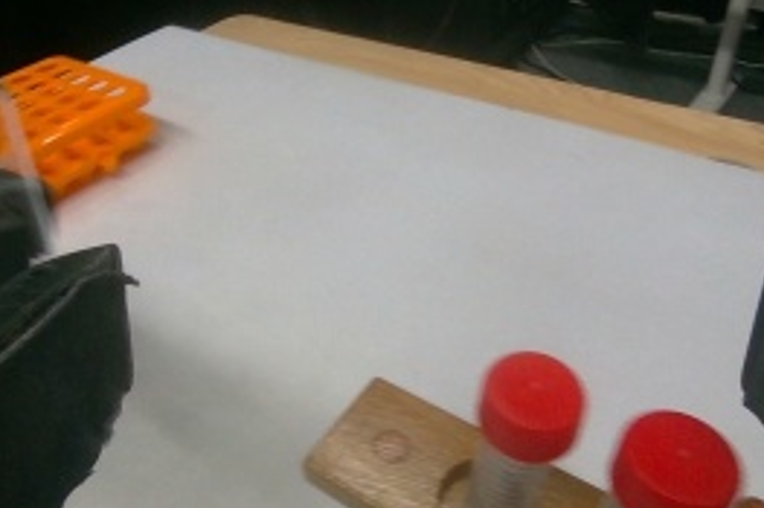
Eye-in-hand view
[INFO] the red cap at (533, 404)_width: 1.9 cm
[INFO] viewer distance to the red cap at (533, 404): 12.3 cm
